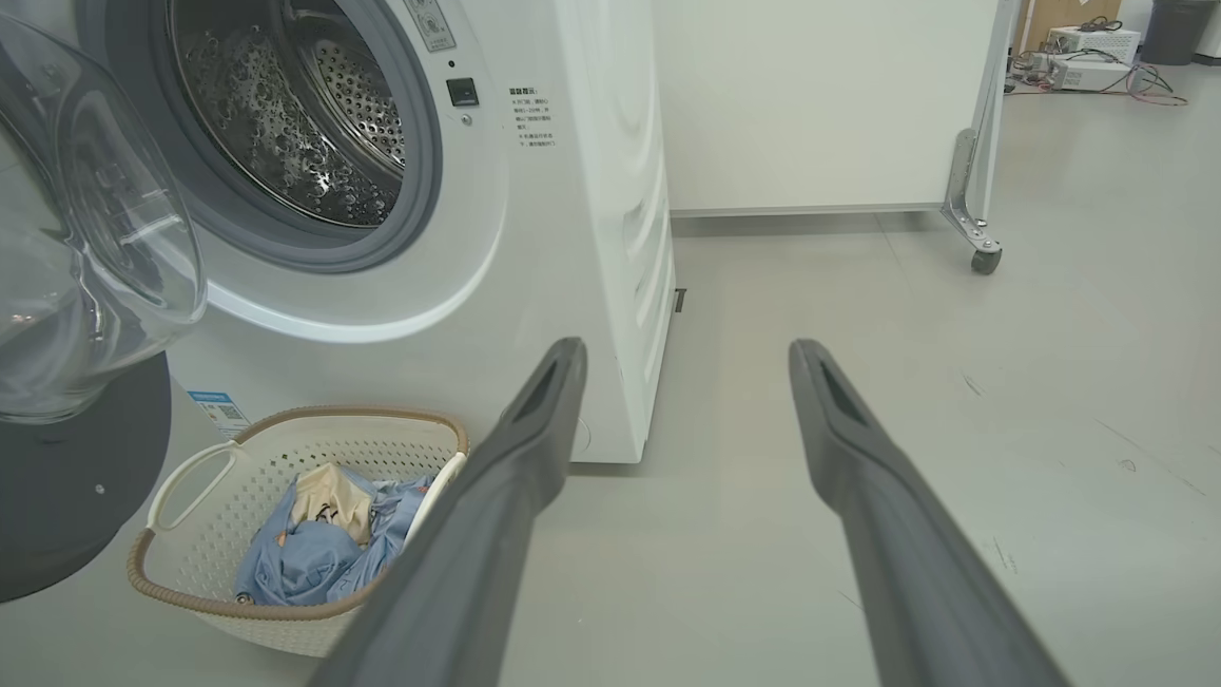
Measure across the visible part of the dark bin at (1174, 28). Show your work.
Real size ≈ 21.2 cm
Edge pixels: (1149, 22), (1201, 35)
Apparent size = √((1201 − 1149)² + (35 − 22)²) = 54 px
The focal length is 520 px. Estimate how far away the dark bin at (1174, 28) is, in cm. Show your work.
Depth = focal length × real size / apparent size = 520 × 21.2 / 54 = 204.1 cm
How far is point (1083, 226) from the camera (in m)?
1.027
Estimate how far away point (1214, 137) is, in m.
1.385
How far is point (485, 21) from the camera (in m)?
0.356
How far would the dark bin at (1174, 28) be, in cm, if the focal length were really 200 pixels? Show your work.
Depth = focal length × real size / apparent size = 200 × 21.2 / 54 = 78.5 cm
